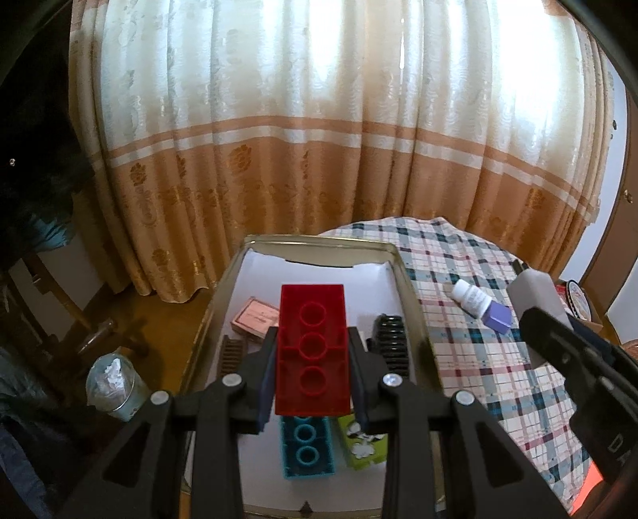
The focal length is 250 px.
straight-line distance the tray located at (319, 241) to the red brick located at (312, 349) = 22.0 centimetres
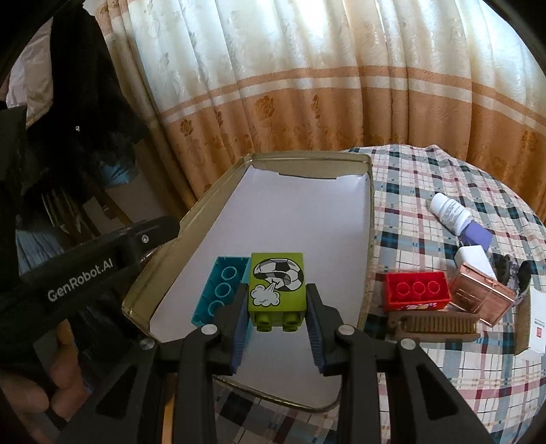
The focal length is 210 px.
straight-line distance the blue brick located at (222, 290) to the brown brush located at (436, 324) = 18.2 centimetres
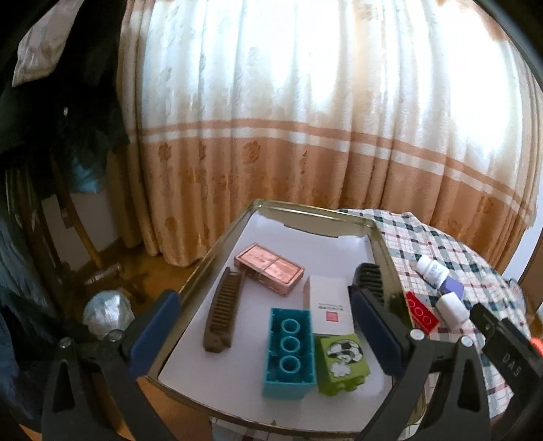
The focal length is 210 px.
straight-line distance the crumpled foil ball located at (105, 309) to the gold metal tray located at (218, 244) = 69.0 centimetres
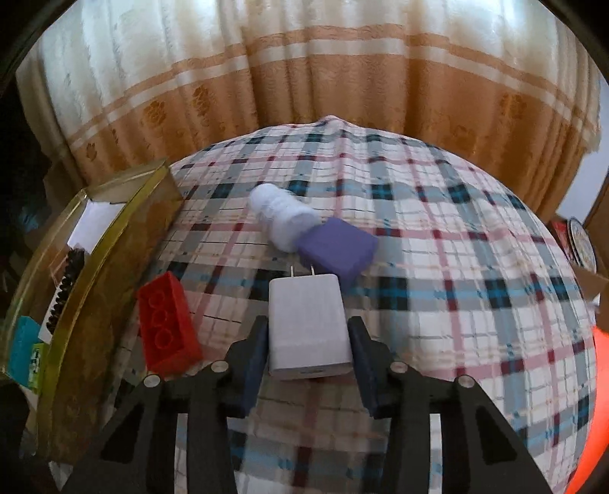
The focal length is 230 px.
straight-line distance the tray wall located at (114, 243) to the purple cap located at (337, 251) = 15.9 centimetres
